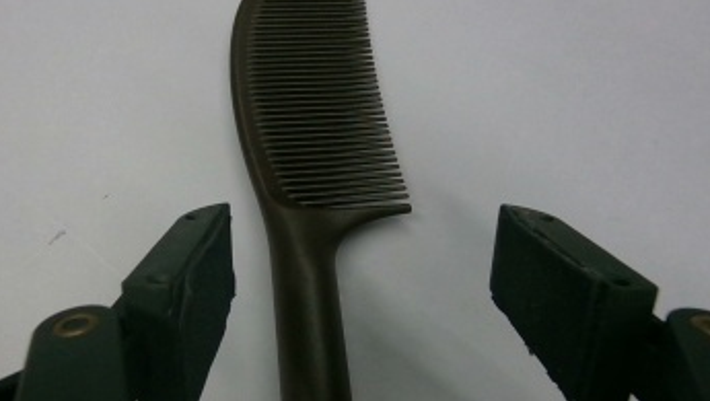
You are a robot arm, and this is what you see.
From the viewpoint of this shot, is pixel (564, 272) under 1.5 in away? no
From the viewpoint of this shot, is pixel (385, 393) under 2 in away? no
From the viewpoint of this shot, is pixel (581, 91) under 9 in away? yes
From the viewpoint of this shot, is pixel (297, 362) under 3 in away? no
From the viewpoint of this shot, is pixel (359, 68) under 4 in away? no
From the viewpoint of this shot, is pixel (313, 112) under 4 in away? no
